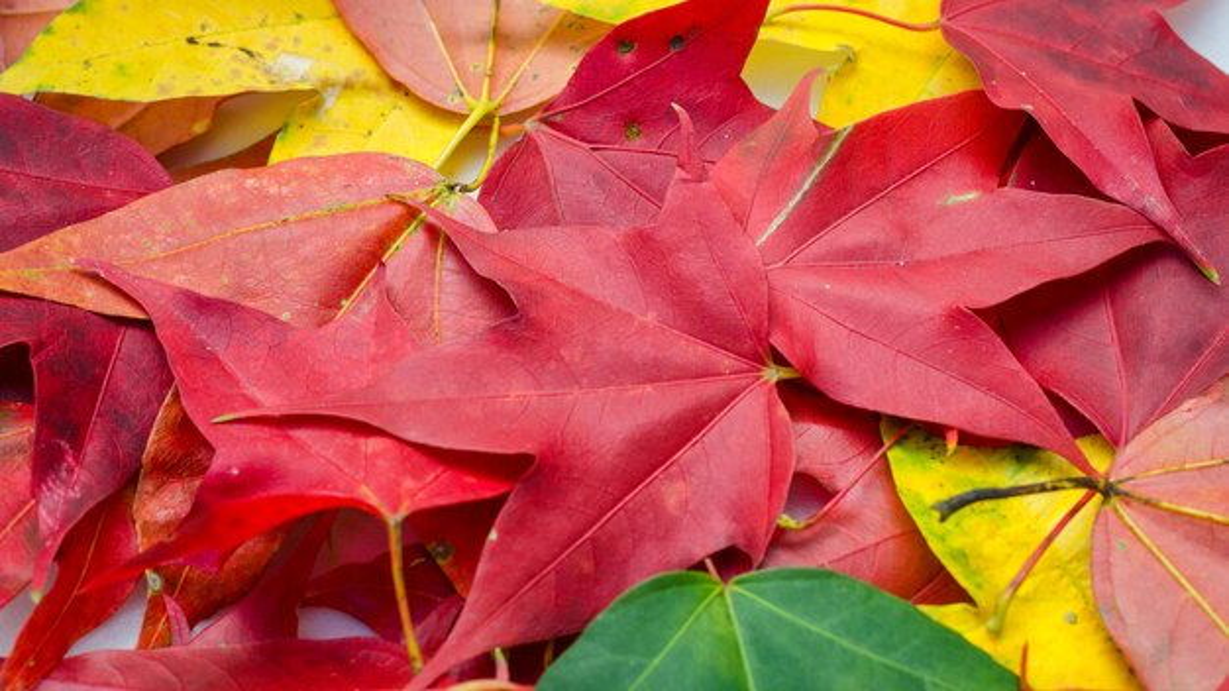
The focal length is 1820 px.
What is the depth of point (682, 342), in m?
0.262
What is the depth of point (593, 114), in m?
0.291
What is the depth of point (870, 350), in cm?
26.5
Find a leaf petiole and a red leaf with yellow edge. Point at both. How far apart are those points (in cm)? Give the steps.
Leaf petiole: pixel (1015, 491), depth ~ 26.3 cm
Red leaf with yellow edge: pixel (911, 260), depth ~ 26.9 cm
Difference across the image ~ 3.6 cm
Depth difference = 26.9 - 26.3 = 0.6 cm
Total distance = sqrt(difference across the image**2 + depth difference**2) = sqrt(3.6**2 + 0.6**2) = 3.6 cm
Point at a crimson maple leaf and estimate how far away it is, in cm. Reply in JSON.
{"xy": [603, 409], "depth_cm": 25.6}
